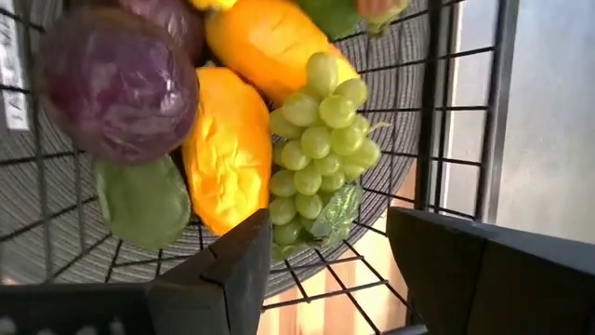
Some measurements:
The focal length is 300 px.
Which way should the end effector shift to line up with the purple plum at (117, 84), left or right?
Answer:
Pretty sure it's left.
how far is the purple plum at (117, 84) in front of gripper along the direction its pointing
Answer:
The purple plum at (117, 84): 0.9 inches.
